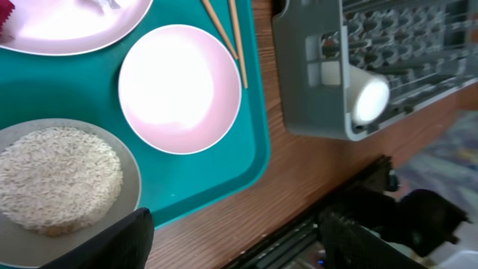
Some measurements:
Relative to my fingertips, how far to the side is the pink bowl @ (181, 88)? Use cm. Reply in plain English.
About 6.3 centimeters left, I think.

What is the fingertip distance to the teal tray @ (54, 87)? Use cm. Reply in plain English.
21.5 centimeters from the fingertips.

please estimate depth for the pink bowl @ (181, 88)
Use cm. Reply in plain English.
Roughly 26.5 centimeters from the viewpoint.

